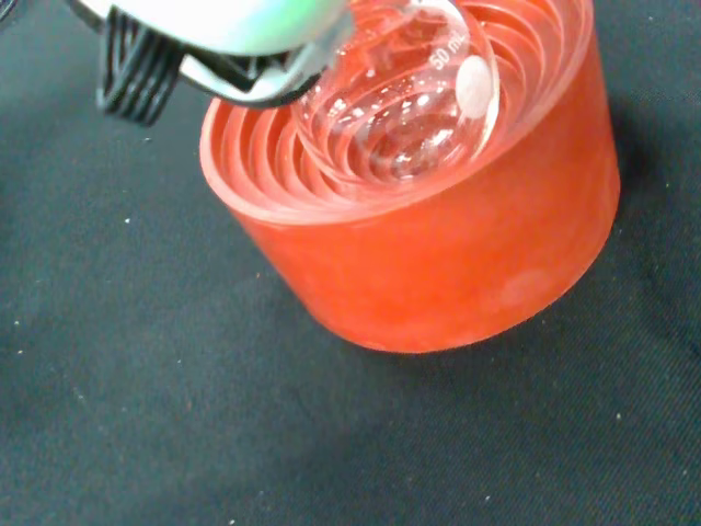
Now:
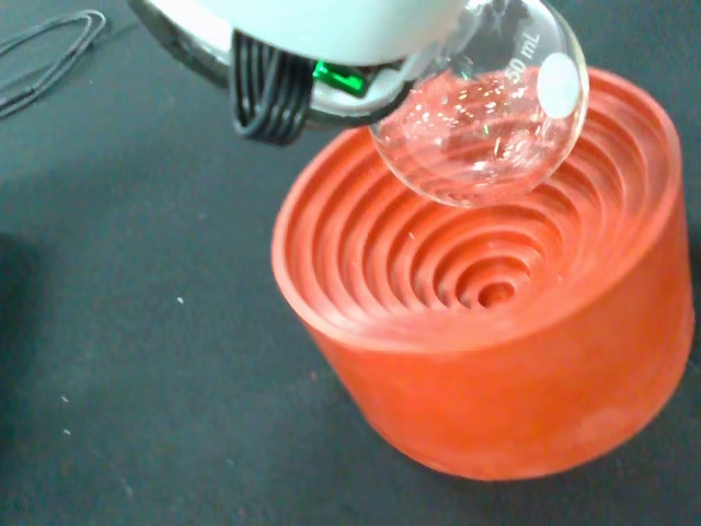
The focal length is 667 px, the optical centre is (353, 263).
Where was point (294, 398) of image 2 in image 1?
[240, 300]
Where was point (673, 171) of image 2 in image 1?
[580, 28]
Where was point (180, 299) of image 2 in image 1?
[128, 220]
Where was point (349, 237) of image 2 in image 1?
[281, 134]
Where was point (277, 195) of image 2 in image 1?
hidden
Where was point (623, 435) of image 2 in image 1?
[547, 299]
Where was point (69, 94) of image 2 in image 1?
[10, 34]
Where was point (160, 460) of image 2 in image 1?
[112, 368]
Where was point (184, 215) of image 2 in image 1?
[128, 139]
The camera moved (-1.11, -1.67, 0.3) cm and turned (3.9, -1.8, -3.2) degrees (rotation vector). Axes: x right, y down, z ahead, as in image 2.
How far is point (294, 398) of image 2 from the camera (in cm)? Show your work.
Same point in image 1: (240, 300)
Lens distortion: small
Without the rotation = (240, 300) rotated by (-3.9, 1.8, 3.2) degrees = (258, 340)
Parallax in y = 340 - 398 = -58 px
Pixels from centre = 340 - 263 = 77 px
Depth = (focal length · move down - pixels from centre · move ahead) / parallax = (667 · (-1.67) - 77 · 0.3) / (-58) = (-1113.89 - 23.1) / (-58) = -1136.99 / (-58) = 19.6 cm
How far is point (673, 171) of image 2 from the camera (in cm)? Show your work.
Same point in image 1: (580, 28)
Lens distortion: small
Without the rotation = (580, 28) rotated by (-3.9, 1.8, 3.2) degrees = (610, 89)
Parallax in y = 89 - 171 = -82 px
Pixels from centre = 89 - 263 = -174 px
Depth = (focal length · move down - pixels from centre · move ahead) / parallax = (667 · (-1.67) - (-174) · 0.3) / (-82) = (-1113.89 - (-52.2)) / (-82) = -1061.69 / (-82) = 12.9 cm
